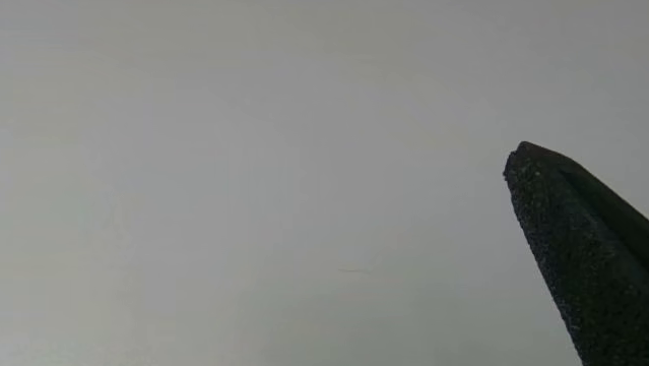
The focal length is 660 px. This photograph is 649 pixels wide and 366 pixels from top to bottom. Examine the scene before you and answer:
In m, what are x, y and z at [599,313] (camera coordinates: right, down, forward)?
(0.039, 0.019, 0.103)

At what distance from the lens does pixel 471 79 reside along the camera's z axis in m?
0.361

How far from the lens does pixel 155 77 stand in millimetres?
344

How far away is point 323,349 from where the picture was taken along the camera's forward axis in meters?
0.237

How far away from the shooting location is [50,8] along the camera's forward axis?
0.390 metres

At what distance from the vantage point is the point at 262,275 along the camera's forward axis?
258mm

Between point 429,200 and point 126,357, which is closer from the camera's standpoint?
point 126,357

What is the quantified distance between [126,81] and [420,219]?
0.559 ft

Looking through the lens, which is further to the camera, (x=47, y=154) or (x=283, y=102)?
(x=283, y=102)

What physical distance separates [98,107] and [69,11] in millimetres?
104

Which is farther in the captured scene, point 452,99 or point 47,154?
point 452,99

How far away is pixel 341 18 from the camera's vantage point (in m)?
0.398

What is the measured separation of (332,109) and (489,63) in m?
0.095

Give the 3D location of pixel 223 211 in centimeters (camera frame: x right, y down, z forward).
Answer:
(-4.4, 1.2, 28.0)

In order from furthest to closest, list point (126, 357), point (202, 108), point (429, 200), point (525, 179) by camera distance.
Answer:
point (202, 108) → point (429, 200) → point (126, 357) → point (525, 179)

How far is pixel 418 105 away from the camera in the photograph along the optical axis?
34.2 centimetres

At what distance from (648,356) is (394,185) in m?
0.209

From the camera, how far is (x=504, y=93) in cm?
35.3

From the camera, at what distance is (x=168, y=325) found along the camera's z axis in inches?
9.33

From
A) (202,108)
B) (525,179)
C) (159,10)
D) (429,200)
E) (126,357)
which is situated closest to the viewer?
(525,179)

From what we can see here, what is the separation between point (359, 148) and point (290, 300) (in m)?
0.093

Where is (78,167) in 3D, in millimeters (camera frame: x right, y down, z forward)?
(-115, -8, 292)

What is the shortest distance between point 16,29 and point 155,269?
0.210m
